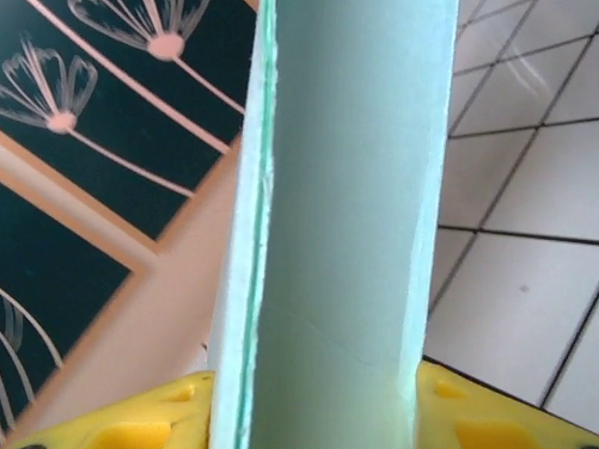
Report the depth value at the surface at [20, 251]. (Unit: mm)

509

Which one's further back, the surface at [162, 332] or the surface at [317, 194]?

surface at [162, 332]

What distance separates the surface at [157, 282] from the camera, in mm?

572

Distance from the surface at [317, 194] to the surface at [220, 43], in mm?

559

